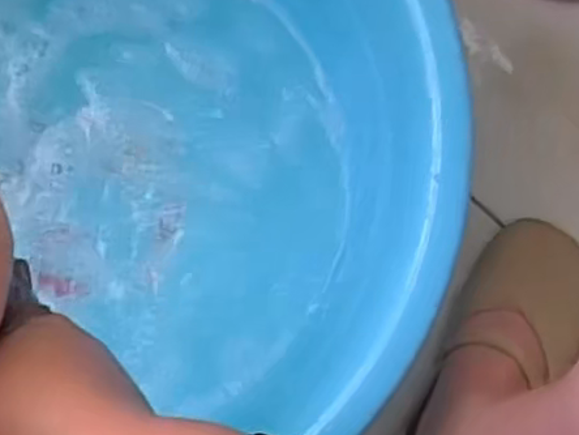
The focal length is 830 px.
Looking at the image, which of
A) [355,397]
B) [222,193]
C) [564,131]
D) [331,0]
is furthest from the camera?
[564,131]

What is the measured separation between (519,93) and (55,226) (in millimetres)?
366

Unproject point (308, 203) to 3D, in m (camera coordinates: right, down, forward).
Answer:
(0.014, -0.009, 0.564)

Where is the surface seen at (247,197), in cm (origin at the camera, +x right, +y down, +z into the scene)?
(-2.8, -1.2, 57.1)

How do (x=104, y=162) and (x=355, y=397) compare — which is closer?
(x=355, y=397)

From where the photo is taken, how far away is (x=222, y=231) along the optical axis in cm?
56.9

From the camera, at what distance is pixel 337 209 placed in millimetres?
558

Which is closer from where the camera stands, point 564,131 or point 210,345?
point 210,345

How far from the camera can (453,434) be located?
1.565ft

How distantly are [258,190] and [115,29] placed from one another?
14.2 centimetres

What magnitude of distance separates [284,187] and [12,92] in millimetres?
186

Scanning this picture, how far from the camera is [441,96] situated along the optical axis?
1.439 ft

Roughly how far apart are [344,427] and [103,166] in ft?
0.843

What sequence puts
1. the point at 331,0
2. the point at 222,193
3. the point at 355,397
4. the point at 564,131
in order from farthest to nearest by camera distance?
the point at 564,131, the point at 222,193, the point at 331,0, the point at 355,397

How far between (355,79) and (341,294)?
139 mm

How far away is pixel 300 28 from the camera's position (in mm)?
569

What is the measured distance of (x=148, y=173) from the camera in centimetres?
57.3

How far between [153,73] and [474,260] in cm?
25.7

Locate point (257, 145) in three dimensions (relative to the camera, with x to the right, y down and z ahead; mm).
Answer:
(-20, -48, 573)

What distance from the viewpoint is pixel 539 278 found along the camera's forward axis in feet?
1.905

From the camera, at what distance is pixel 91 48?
58.0 cm

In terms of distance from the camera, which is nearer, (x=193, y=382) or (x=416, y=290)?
(x=416, y=290)

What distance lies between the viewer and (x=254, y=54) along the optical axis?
0.583 metres
